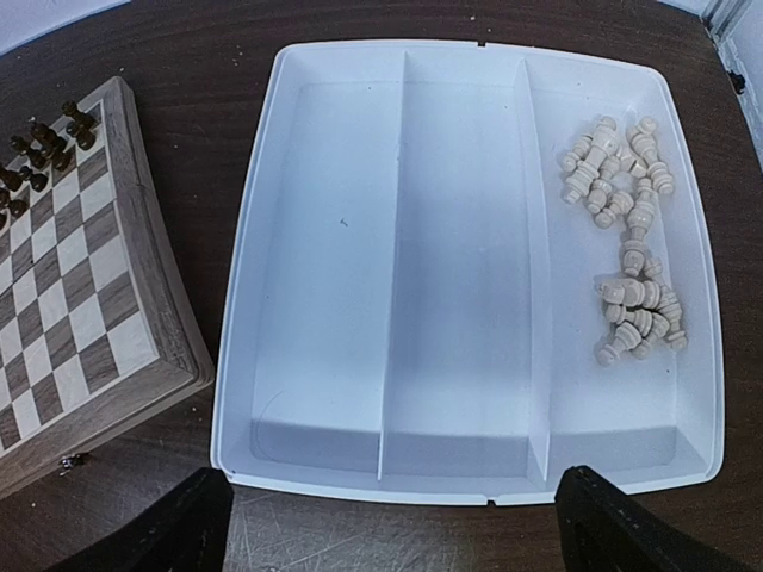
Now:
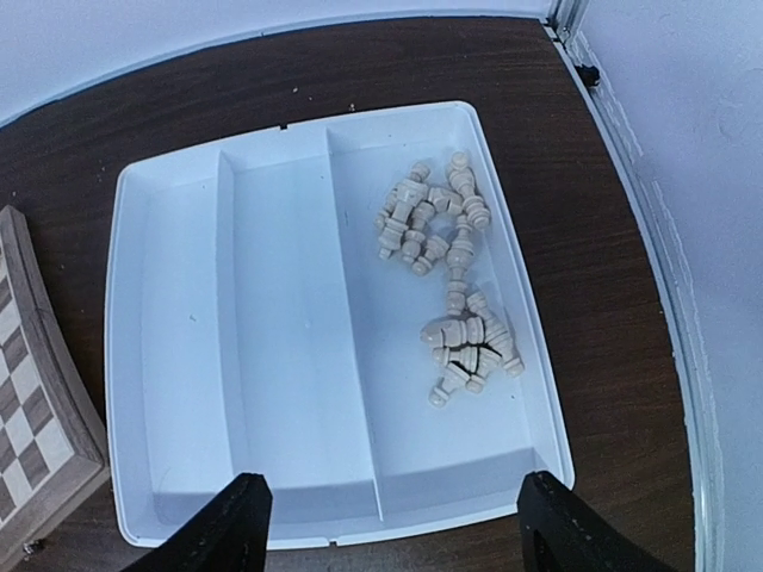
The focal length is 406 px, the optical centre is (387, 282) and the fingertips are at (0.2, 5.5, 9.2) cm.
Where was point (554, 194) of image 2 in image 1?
[715, 183]
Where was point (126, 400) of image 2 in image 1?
[248, 303]
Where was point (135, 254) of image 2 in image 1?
[281, 141]
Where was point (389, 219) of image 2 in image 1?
[582, 163]
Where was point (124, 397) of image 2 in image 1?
[246, 298]
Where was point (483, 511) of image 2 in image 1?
[632, 484]
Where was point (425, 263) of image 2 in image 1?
[611, 216]
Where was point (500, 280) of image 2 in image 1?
[669, 250]
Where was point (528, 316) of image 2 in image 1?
[707, 289]
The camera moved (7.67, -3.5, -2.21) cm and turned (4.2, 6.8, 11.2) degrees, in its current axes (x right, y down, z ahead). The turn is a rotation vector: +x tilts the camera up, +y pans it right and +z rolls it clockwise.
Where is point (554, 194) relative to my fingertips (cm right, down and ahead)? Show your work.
Same point in image 1: (715, 183)
Lens distortion: too large to triangulate
Depth by eye ≈ 29.3 cm
Right of the camera ≈ 13.1 cm
Down from the camera ≈ -6.9 cm
Offset = (right, down, depth) − fingertips = (13.1, -6.9, 29.3) − (0.2, 5.5, 9.2) = (12.9, -12.4, 20.1) cm
Between the fingers? no
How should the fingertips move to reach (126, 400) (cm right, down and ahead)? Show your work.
Same point in image 1: (248, 303)
Lens distortion: too large to triangulate
Depth by eye ≈ 22.1 cm
Right of the camera ≈ -17.1 cm
Down from the camera ≈ 7.8 cm
Offset = (right, down, depth) − fingertips = (-17.1, 7.8, 22.1) − (0.2, 5.5, 9.2) = (-17.3, 2.3, 12.9) cm
Between the fingers? no
